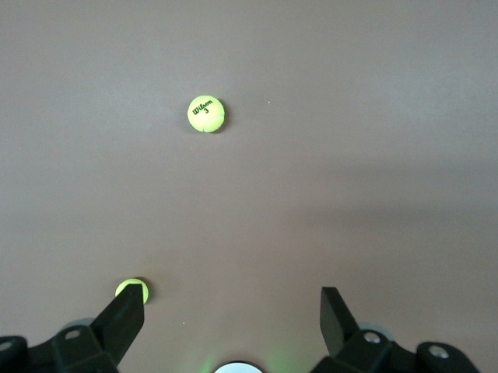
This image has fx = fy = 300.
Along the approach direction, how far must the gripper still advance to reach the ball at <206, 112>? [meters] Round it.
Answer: The along-axis distance from the fingertips to the ball at <206, 112> works out to 0.40 m.
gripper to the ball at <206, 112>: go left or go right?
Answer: The ball at <206, 112> is positioned to the gripper's left.
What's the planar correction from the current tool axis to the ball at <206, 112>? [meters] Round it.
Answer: Aligning the claw with the ball at <206, 112> in the gripper's own frame takes 0.07 m to the left and 0.17 m up.
